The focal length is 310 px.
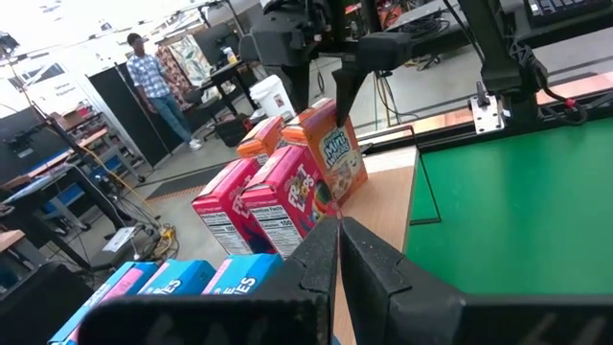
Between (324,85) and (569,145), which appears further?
(324,85)

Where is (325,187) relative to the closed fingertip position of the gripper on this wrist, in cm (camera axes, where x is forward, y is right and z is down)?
(20.9, 0.6, -0.7)

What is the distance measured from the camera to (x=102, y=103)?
14.842 feet

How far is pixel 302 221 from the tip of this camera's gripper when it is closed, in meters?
0.17

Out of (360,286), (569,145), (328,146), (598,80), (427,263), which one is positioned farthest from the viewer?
(598,80)

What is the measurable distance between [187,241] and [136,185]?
8.778 feet

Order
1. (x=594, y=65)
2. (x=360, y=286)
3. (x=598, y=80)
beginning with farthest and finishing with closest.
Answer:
(x=594, y=65)
(x=598, y=80)
(x=360, y=286)

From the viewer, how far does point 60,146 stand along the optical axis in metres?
2.68

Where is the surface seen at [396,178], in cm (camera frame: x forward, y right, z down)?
(40.5, 11.3, 0.4)

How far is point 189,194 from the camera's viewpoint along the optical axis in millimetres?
3666

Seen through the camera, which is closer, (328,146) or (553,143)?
(328,146)

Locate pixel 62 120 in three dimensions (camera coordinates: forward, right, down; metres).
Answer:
(4.276, -3.436, -0.769)

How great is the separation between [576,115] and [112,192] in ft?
12.56

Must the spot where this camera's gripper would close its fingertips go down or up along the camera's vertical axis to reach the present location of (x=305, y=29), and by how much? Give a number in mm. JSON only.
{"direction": "up", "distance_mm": 148}

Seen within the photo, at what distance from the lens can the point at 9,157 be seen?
7.911 feet

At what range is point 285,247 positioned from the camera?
0.949 feet

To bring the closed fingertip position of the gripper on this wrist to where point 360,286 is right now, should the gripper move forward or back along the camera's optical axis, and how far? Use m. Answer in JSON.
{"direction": "back", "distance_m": 0.034}

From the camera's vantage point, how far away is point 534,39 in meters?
0.85

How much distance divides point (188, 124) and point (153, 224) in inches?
96.04

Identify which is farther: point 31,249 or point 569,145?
point 31,249

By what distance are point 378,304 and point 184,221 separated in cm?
330.6

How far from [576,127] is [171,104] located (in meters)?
4.78

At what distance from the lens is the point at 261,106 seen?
396.0cm

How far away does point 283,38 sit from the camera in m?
0.27

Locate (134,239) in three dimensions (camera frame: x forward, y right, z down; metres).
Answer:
(3.014, -1.709, 0.623)

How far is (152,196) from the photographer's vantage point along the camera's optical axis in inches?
162.51

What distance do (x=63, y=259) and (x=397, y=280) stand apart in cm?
377.2
